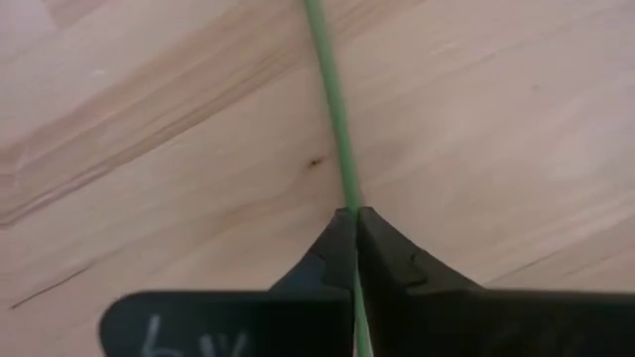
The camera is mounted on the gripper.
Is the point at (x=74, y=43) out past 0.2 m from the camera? no
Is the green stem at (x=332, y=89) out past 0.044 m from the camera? yes
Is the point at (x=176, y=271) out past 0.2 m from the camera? no
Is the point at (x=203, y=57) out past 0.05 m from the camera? yes
